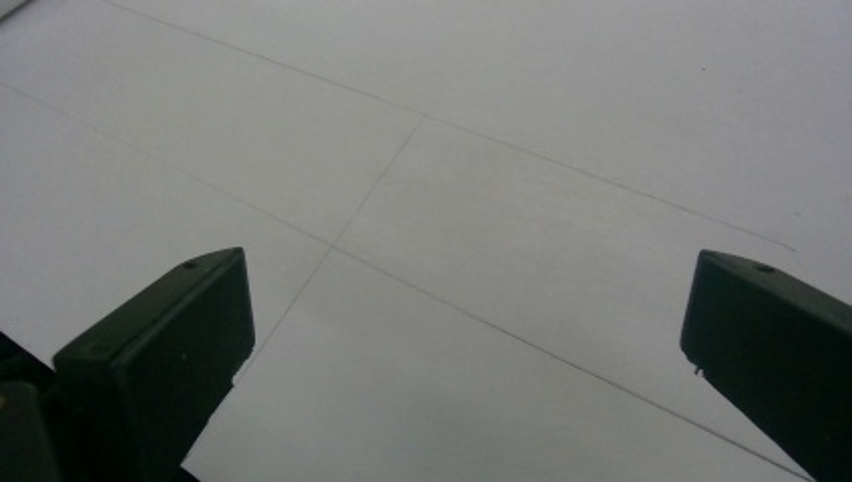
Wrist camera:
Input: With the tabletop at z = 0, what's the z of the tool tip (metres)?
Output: ~0.084 m
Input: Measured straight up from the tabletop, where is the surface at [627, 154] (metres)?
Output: ~0.000 m
